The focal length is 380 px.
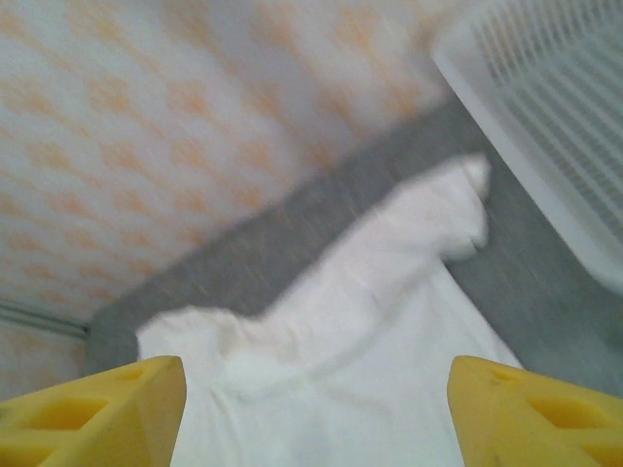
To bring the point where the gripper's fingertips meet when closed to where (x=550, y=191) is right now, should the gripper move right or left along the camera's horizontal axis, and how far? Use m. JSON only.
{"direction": "right", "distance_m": 0.175}

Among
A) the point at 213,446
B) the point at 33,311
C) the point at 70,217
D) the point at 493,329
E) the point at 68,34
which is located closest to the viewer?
the point at 493,329

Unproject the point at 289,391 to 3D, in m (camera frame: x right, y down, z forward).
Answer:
(-0.031, 0.196, 0.460)

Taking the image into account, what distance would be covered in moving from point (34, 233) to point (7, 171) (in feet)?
0.472

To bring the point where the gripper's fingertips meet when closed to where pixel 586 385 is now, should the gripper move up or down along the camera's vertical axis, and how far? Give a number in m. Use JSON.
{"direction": "down", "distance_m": 0.089}

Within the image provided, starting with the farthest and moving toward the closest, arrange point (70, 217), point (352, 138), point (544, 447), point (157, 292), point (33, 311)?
point (33, 311)
point (157, 292)
point (70, 217)
point (352, 138)
point (544, 447)

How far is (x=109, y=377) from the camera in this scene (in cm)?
7.8

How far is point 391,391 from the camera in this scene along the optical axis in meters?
0.388

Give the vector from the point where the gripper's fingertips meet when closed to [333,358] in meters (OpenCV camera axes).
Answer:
(0.021, 0.115, 0.352)

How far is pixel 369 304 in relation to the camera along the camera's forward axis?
1.441 feet

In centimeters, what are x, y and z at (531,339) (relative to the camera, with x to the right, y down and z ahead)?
(19.3, 9.7, 33.6)

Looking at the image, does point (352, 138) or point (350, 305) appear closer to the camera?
point (350, 305)

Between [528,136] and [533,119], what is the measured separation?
23 mm

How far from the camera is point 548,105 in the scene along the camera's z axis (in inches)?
16.56

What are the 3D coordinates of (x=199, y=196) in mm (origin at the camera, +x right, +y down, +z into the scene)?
(-189, -56, 617)

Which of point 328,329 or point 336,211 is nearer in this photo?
point 328,329

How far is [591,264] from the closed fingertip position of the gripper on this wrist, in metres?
0.233

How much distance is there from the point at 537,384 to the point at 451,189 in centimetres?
39.1

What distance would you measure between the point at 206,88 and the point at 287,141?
13.4cm

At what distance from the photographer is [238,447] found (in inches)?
18.35

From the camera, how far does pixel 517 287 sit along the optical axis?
362mm

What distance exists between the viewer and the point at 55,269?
0.721m

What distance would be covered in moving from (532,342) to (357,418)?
188 mm

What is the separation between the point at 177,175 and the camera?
57.8cm

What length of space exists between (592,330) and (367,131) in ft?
1.215

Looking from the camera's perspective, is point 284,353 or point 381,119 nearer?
point 284,353

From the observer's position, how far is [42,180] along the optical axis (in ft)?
1.809
